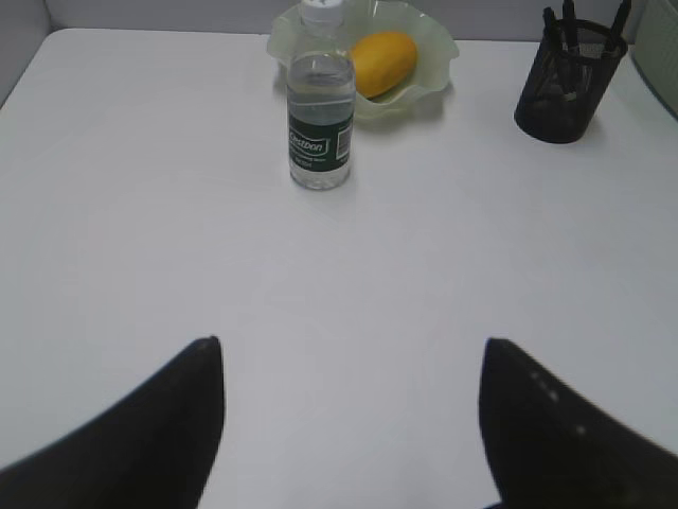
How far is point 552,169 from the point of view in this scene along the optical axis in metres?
0.54

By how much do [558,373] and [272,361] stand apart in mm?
211

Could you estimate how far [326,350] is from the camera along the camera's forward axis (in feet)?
1.27

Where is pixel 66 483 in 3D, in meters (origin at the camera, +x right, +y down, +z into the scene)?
(-0.034, 0.031, 0.066)

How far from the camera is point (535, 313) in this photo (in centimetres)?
42.1

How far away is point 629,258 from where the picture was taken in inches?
18.36

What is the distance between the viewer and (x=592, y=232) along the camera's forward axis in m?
0.48

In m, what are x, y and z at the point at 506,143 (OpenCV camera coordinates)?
(0.181, -0.099, 0.564)

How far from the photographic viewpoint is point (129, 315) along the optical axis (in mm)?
397

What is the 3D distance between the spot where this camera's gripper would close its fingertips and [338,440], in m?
0.25

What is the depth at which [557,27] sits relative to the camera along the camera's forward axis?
1.779 ft

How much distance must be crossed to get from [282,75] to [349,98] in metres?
0.21

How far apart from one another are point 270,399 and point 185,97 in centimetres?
36.8

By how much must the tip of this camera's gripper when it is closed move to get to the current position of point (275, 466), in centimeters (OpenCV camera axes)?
(-4.3, 11.1, 21.3)

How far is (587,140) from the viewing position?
575mm

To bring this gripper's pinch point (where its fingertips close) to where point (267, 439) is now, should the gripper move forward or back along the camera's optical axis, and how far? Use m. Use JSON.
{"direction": "forward", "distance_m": 0.223}

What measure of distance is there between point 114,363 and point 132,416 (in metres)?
0.32

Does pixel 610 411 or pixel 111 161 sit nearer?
pixel 610 411

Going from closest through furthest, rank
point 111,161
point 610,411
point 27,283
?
point 610,411 → point 27,283 → point 111,161

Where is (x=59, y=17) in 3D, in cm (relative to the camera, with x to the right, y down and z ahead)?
(-34.8, -27.1, 65.5)

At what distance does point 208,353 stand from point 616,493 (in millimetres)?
75

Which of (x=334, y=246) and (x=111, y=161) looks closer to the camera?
(x=334, y=246)

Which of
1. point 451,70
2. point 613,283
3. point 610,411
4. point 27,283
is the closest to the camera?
point 610,411

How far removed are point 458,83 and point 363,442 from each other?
17.79 inches

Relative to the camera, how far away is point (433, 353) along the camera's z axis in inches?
15.42

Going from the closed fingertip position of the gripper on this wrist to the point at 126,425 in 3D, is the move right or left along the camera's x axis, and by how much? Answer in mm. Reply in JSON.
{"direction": "left", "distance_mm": 36}
